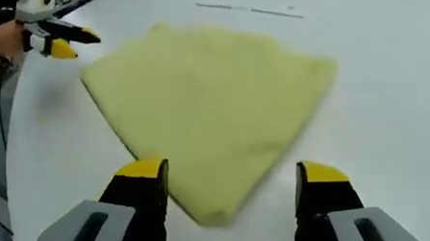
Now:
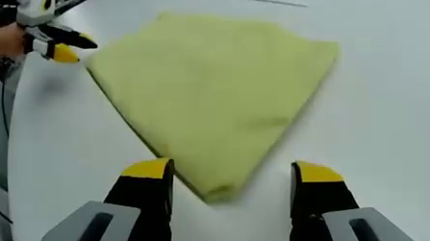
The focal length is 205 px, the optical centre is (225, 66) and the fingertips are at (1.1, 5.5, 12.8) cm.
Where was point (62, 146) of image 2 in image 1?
[57, 158]
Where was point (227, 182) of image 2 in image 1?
[221, 207]
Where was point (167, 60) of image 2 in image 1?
[161, 75]
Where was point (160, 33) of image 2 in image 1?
[154, 45]
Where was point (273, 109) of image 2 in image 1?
[268, 132]
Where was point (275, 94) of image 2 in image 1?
[270, 116]
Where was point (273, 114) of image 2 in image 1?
[268, 138]
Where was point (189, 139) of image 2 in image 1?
[182, 161]
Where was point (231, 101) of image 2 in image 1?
[225, 123]
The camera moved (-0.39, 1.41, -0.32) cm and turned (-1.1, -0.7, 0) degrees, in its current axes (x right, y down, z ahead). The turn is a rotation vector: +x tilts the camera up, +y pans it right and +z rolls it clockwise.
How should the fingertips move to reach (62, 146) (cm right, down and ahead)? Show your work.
Match in image 1: (57, 158)
Lens distortion: too large to triangulate
Depth ≈ 16.4 cm
Right of the camera ≈ -18.7 cm
Down from the camera ≈ 9.2 cm
Offset = (right, down, depth) - fingertips = (-18.7, 9.2, 16.4) - (1.1, 5.5, 12.8) = (-19.8, 3.7, 3.6) cm
Between the fingers? no
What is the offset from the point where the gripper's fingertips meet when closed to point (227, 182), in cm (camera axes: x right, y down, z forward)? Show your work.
Match in image 1: (221, 207)
Lens distortion: too large to triangulate
Depth ≈ 11.6 cm
Right of the camera ≈ 0.1 cm
Down from the camera ≈ 7.5 cm
Offset = (right, down, depth) - fingertips = (0.1, 7.5, 11.6) - (1.1, 5.5, 12.8) = (-1.0, 2.0, -1.2) cm
Between the fingers? no
